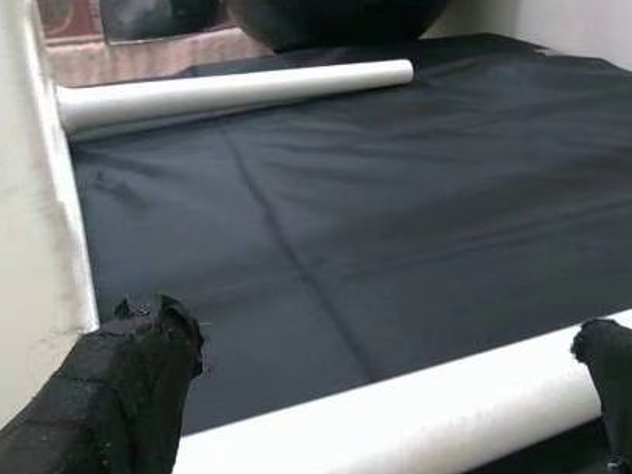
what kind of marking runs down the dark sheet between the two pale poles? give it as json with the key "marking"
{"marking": "a long crease"}
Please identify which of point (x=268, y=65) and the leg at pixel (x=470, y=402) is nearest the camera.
the leg at pixel (x=470, y=402)
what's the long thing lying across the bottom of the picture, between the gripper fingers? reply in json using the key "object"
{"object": "white pole"}
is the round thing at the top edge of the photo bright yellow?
no, the round thing at the top is black.
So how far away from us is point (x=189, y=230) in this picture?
around 369 mm
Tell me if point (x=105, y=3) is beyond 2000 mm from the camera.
no
